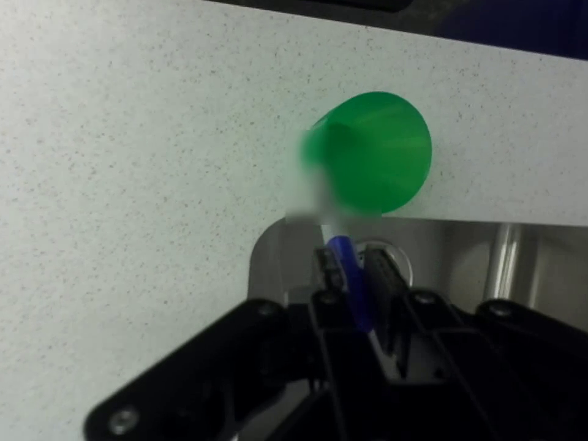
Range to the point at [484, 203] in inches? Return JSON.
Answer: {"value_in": 16}
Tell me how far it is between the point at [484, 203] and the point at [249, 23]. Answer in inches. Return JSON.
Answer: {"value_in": 10}
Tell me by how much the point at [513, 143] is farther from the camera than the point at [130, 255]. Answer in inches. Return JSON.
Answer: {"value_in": 3}
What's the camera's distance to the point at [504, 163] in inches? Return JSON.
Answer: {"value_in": 16}
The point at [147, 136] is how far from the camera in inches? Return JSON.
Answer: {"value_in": 13}
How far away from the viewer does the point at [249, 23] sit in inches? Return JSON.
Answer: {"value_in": 13}
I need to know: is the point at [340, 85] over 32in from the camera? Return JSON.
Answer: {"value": false}
